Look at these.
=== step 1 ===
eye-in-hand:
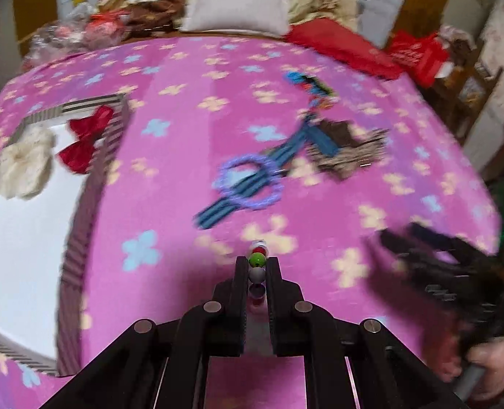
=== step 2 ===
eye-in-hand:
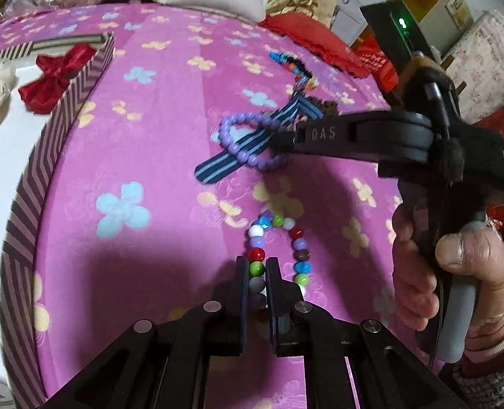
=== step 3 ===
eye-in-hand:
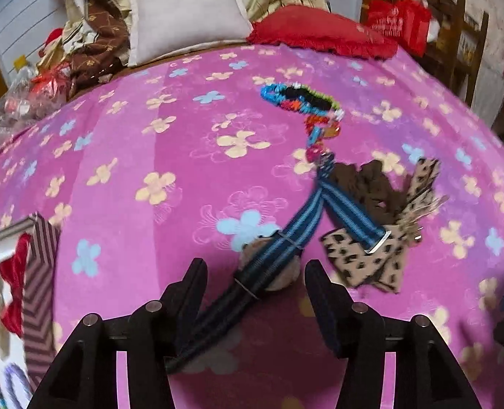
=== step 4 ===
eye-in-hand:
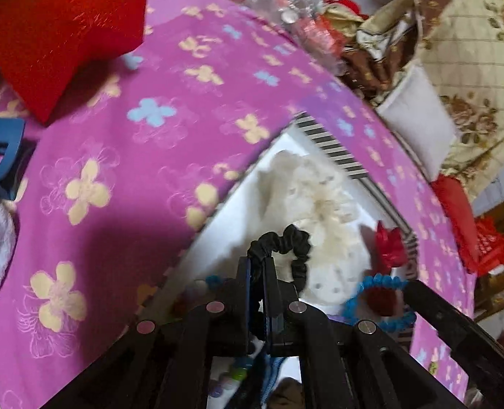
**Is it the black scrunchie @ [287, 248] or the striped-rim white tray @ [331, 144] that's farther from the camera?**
The striped-rim white tray, by depth.

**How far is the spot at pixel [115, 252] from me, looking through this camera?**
Approximately 0.112 meters.

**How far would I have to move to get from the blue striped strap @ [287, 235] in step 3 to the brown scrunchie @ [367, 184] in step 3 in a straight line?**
Somewhere around 0.075 meters.

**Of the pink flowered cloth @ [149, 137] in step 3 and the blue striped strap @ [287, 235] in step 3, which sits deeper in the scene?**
The pink flowered cloth is the farther one.

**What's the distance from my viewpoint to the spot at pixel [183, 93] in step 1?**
Roughly 0.311 meters from the viewpoint.

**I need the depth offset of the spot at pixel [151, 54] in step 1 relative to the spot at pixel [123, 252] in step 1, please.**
0.228 meters farther.

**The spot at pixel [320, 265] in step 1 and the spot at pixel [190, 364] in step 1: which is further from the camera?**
The farther one is the spot at pixel [320, 265] in step 1.

